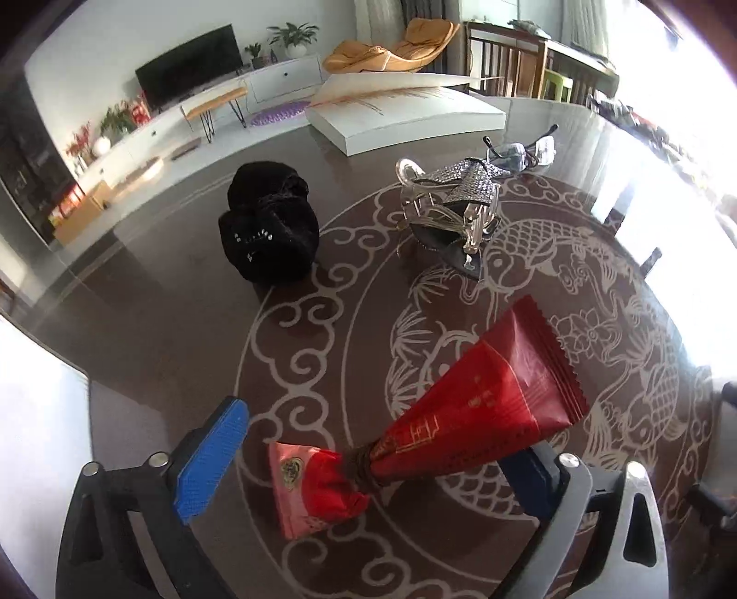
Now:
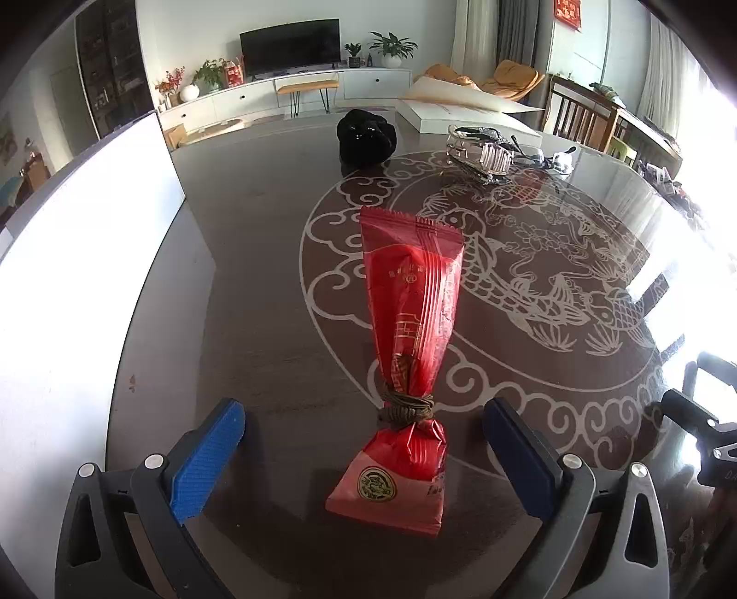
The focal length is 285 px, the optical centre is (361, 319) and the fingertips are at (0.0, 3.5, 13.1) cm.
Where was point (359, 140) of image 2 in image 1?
[254, 259]
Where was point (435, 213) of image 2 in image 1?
[414, 365]
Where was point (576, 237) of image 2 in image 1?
[603, 300]
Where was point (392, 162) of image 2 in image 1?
[321, 246]
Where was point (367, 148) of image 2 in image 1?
[273, 261]
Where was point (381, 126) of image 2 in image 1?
[284, 211]
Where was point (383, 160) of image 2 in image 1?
[306, 265]
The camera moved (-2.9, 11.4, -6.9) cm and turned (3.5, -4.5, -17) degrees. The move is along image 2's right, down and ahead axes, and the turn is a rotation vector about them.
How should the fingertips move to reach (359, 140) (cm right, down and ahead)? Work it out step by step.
In image 1: (254, 259)
Lens distortion: too large to triangulate
Depth ≈ 19.9 cm
Right of the camera ≈ -0.1 cm
Down from the camera ≈ -14.6 cm
Offset = (right, down, depth) - fingertips = (-0.1, -14.6, 19.9) - (0.0, 3.5, 13.1) = (-0.1, -18.1, 6.8) cm
Between the fingers? no
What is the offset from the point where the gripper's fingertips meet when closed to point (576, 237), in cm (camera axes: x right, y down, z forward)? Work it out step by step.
In image 1: (603, 300)
Lens distortion: too large to triangulate
Depth ≈ 18.6 cm
Right of the camera ≈ 18.6 cm
Down from the camera ≈ -7.1 cm
Offset = (right, down, depth) - fingertips = (18.6, -7.1, 18.6) - (0.0, 3.5, 13.1) = (18.6, -10.6, 5.5) cm
Between the fingers? no
